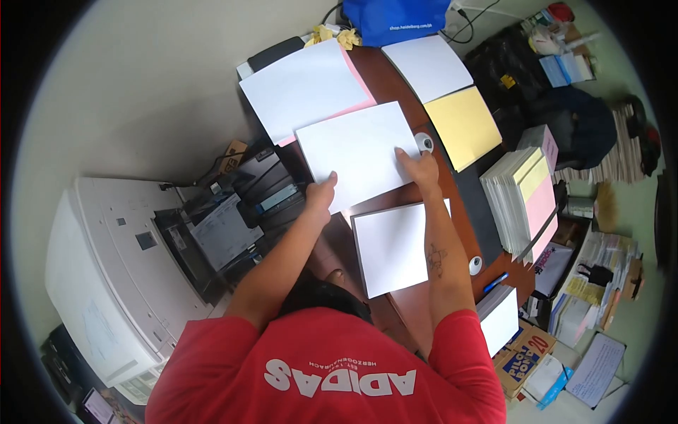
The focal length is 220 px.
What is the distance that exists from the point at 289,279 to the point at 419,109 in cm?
55.3

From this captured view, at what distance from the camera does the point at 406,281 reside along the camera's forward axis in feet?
1.790

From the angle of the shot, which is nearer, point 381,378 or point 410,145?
point 381,378

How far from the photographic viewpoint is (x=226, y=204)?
79.6cm

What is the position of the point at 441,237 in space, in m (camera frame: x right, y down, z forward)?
(0.181, 0.027, 0.367)

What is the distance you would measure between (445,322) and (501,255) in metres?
0.608

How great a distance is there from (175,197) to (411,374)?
3.309 feet

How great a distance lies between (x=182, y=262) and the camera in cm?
61.7

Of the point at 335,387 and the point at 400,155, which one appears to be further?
the point at 400,155

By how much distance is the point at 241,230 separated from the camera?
0.814m

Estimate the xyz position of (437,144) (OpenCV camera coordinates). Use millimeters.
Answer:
(278, -230, 559)

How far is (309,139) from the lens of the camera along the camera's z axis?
47.7cm

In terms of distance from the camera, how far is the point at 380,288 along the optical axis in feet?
1.777

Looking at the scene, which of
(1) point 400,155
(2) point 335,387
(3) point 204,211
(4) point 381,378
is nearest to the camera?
(2) point 335,387

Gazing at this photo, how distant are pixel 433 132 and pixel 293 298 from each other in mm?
593

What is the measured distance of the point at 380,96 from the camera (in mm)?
521

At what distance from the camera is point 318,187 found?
43.7 centimetres

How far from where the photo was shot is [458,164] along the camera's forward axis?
56.3cm

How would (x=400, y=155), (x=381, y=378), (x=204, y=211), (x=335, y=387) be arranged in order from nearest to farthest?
(x=335, y=387) < (x=381, y=378) < (x=400, y=155) < (x=204, y=211)

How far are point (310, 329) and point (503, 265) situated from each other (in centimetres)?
76.2

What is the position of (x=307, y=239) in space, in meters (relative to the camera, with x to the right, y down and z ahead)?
(-0.066, 0.031, 0.398)

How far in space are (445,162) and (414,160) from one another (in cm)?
17.7
